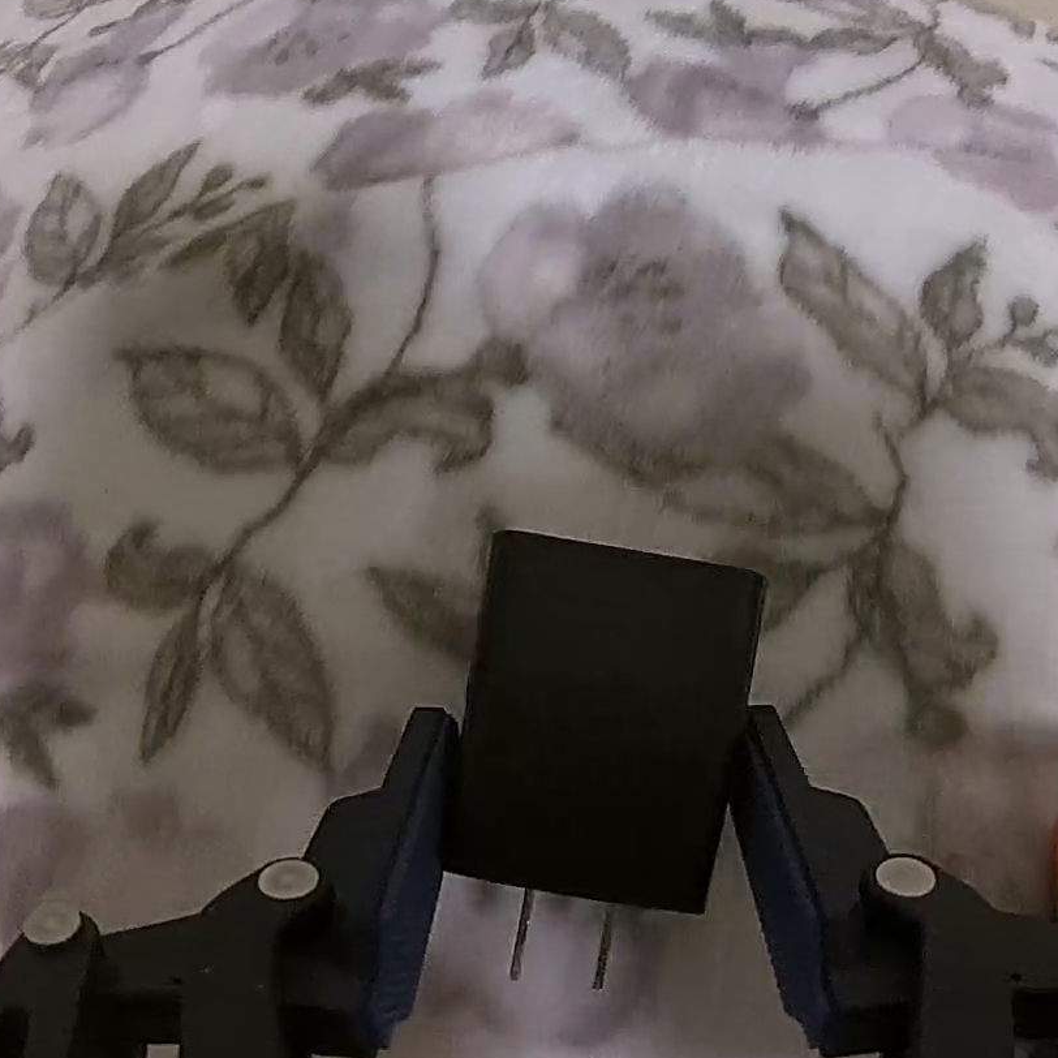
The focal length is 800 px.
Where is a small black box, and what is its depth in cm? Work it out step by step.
Pixel: (606, 689)
Endpoints: (574, 894), (631, 551)
Span in the image = √((631 - 574)² + (894 - 551)²) = 348 px
Actual span ≈ 5.0 cm
Distance = focal length × actual span / span in the image = 800 × 5.0 / 348 = 11.5 cm
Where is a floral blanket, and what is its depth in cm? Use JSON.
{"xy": [50, 425], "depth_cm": 15.6}
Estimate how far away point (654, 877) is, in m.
0.104
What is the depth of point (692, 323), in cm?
16.6
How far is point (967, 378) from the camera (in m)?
0.163
